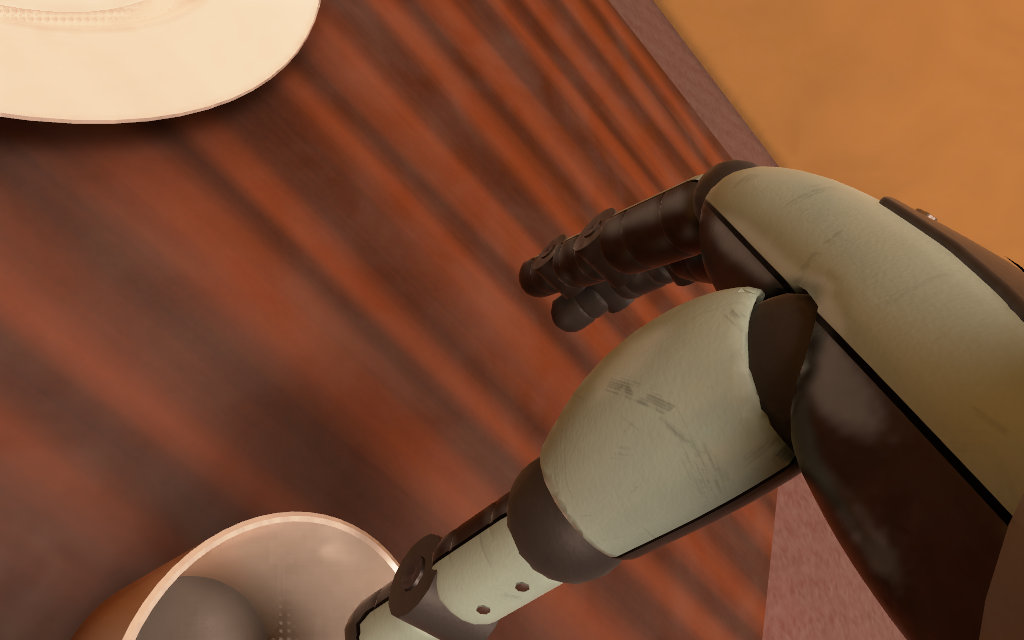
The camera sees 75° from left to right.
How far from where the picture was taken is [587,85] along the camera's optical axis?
469mm

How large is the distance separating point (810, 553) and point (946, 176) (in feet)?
5.505

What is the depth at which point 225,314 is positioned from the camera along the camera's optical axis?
23.9 centimetres

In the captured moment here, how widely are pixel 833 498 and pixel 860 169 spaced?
10.120 feet

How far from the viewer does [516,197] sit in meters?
0.372

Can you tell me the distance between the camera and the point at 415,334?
0.291 m

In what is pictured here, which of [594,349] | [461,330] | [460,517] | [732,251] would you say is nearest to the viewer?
[732,251]

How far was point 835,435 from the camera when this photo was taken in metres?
0.063

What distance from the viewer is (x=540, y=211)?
1.253ft

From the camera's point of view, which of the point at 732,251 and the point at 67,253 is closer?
the point at 732,251

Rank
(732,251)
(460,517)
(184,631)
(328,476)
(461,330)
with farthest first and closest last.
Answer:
(461,330), (460,517), (328,476), (184,631), (732,251)

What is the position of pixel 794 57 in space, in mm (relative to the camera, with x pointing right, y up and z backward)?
(1079, 1003, -2545)

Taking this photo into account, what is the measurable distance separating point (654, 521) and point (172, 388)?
0.613 feet

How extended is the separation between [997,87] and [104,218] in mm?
2956

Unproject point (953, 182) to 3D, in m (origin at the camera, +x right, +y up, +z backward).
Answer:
(1.750, 0.545, -2.641)

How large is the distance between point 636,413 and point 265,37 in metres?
0.259

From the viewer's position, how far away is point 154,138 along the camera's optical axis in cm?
24.5

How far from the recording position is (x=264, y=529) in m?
0.146

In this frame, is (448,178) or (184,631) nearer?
(184,631)

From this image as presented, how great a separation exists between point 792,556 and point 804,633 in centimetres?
19.2

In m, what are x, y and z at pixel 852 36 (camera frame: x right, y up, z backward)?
(1.241, 1.034, -2.429)

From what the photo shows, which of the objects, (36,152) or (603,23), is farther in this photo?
(603,23)

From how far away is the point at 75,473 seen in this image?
19.3 centimetres
